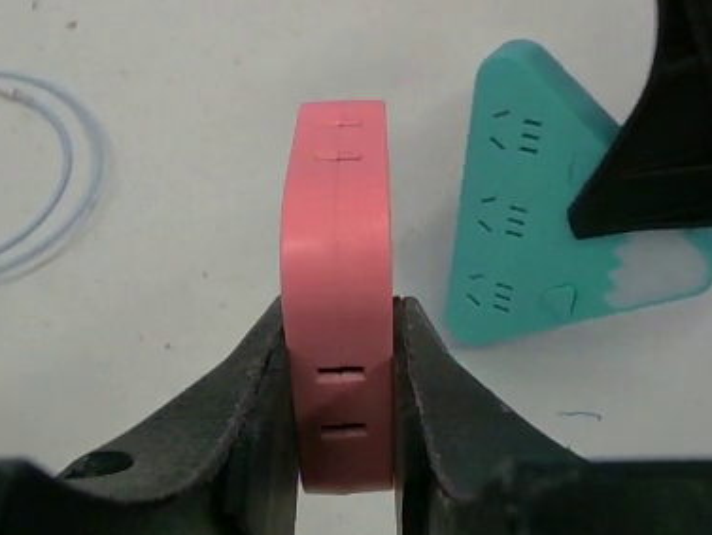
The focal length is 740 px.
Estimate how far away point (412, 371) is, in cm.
10.2
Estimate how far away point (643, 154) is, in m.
0.28
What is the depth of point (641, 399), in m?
0.39
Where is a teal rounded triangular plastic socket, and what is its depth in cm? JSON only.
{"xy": [525, 278], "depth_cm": 33.3}
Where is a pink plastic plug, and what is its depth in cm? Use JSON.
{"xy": [337, 254], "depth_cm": 10.9}
